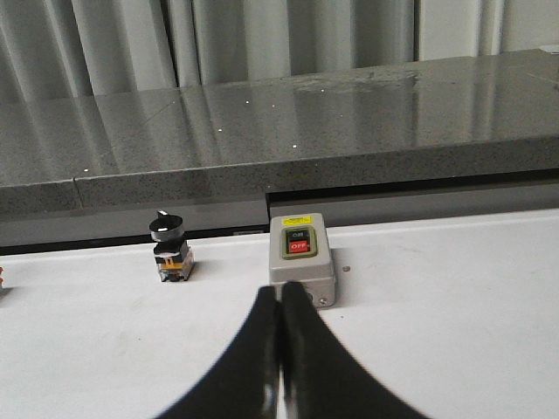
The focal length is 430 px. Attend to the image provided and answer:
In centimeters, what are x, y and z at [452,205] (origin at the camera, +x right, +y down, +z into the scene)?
(21.3, 0.7, 52.5)

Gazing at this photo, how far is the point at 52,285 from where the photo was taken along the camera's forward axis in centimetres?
48.3

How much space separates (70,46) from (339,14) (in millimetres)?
663

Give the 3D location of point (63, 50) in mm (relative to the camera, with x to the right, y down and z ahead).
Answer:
(-523, -366, 1064)

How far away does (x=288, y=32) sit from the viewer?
3.419 ft

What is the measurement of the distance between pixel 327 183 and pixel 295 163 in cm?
4.5

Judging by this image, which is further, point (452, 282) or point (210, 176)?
point (210, 176)

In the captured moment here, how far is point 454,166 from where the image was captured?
19.19 inches

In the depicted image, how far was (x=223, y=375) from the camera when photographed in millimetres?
72

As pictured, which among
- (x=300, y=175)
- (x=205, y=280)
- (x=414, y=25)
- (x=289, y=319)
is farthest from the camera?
(x=414, y=25)

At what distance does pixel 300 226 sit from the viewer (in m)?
0.436

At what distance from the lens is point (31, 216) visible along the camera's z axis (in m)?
0.540

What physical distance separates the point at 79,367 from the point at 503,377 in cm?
33.2

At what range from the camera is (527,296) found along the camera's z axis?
0.383 m

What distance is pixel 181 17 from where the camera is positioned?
1.013m

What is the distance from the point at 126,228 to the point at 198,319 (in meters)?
0.198

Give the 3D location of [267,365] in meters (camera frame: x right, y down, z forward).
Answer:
(-0.002, 0.029, 0.075)

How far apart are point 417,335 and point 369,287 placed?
0.073 m

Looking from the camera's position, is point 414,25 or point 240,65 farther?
point 240,65

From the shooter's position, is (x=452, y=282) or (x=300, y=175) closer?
(x=452, y=282)

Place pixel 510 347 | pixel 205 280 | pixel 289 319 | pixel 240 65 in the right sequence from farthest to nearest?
1. pixel 240 65
2. pixel 205 280
3. pixel 510 347
4. pixel 289 319

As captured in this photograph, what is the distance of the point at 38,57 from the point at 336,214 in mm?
962

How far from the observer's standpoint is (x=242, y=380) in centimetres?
7.0
